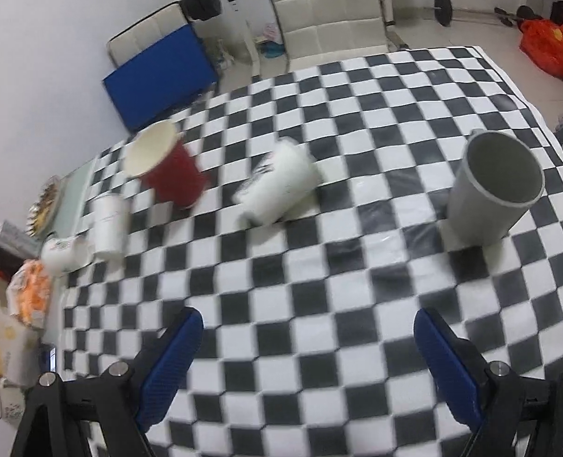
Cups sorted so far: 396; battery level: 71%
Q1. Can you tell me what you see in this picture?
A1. I see several cups on a table with a checkered surface, with chairs behind it and my gripper's fingers at the bottom.

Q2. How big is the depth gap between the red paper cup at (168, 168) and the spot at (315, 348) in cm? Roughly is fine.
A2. ~5 cm.

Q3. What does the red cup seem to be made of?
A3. Probably paper

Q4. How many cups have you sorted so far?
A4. 396 cups

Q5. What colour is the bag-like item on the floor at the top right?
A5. Orange-red

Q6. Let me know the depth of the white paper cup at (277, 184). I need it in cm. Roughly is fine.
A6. ~30 cm.

